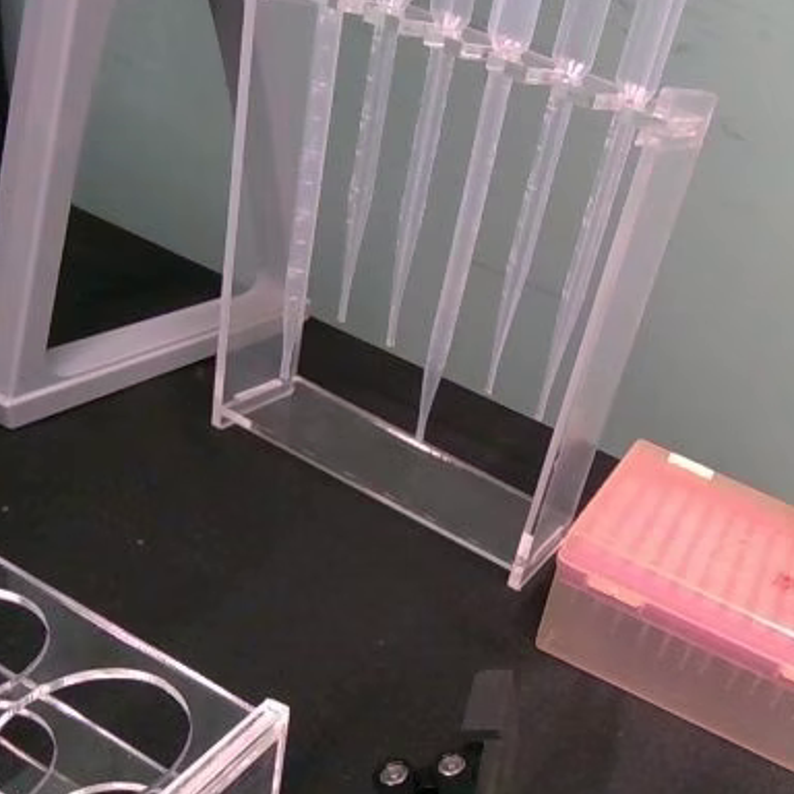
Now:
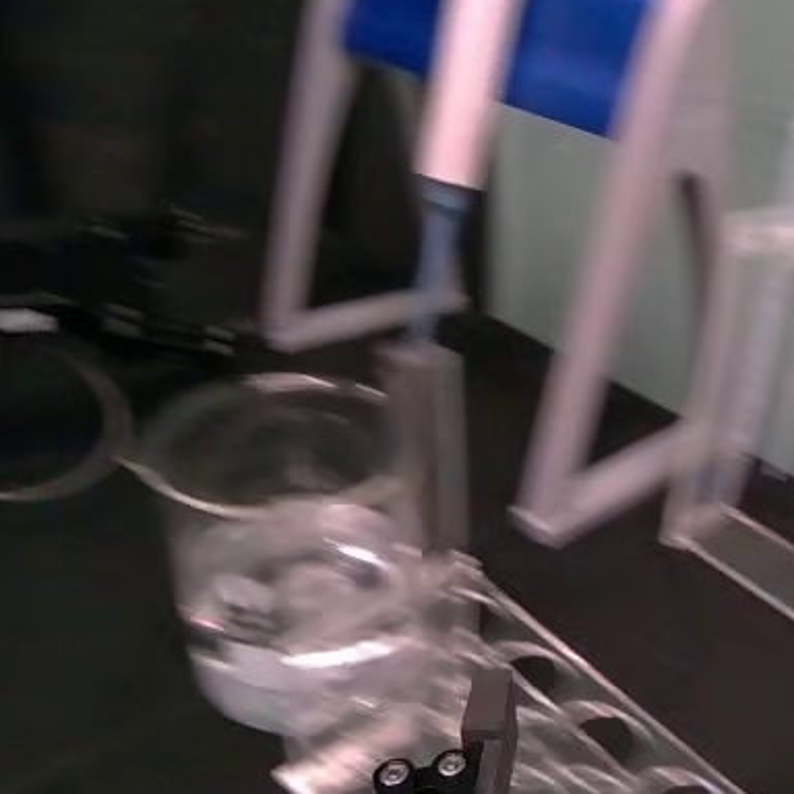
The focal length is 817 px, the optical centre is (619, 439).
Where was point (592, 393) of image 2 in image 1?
[56, 201]
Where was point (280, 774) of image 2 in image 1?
out of view
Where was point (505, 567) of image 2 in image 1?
out of view
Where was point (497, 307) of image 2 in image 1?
hidden
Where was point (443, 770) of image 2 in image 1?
on the gripper
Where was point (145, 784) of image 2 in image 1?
out of view
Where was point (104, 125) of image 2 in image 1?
out of view
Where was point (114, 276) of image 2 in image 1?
out of view
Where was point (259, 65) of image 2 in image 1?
out of view
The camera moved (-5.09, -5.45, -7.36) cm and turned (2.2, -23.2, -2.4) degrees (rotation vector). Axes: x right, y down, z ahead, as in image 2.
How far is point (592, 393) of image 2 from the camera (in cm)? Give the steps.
In image 1: (56, 201)
Lens distortion: small
Corrected for the turn = (56, 201) rotated by (-2.2, 23.2, 2.4) degrees = (465, 256)
Parallax in y = 256 - 393 = -137 px
Pixels from centre = 256 - 439 = -183 px
Depth = (focal length * move down - pixels from centre * move ahead) / parallax = (817 * (-5.45) - (-183) * (-7.36)) / (-137) = (-4452.65 - 1346.88) / (-137) = -5799.53 / (-137) = 42.3 cm
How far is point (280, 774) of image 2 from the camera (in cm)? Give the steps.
In image 1: out of view, so can't triangulate
Depth: about 32.1 cm
